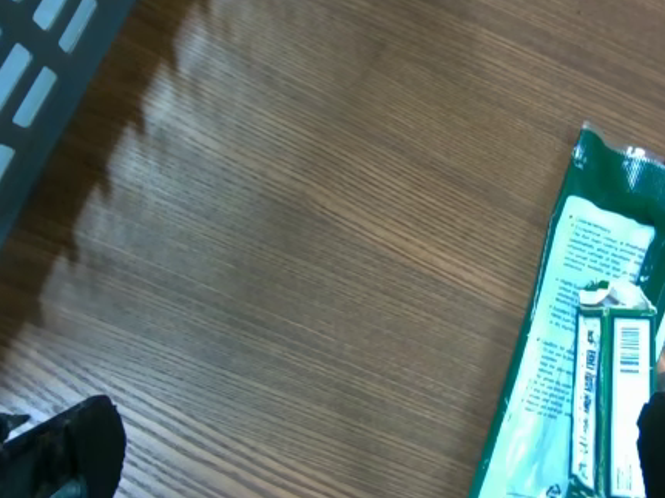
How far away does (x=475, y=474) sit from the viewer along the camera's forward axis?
10.19 inches

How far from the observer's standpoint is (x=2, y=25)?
0.178 m

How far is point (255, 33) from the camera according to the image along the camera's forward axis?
27.3 centimetres

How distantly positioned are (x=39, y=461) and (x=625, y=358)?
9.24 inches

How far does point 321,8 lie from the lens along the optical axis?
275 mm

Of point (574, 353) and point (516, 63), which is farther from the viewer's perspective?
point (516, 63)

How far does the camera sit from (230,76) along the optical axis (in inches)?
10.70

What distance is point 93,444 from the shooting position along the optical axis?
8.6 cm

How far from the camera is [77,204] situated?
26.7cm

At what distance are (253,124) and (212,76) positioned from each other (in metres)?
0.034

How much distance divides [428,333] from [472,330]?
0.025m

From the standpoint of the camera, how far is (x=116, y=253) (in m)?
0.266

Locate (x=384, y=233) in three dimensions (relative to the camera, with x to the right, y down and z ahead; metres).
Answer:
(0.029, -0.008, 0.266)

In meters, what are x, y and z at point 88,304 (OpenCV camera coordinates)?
(-0.121, 0.028, 0.264)

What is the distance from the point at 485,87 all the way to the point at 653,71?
103 mm

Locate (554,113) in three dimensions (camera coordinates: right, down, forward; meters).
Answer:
(0.126, -0.077, 0.272)

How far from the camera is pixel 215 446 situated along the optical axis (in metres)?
0.260

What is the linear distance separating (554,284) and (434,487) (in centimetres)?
12.5

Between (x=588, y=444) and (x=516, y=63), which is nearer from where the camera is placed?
(x=588, y=444)
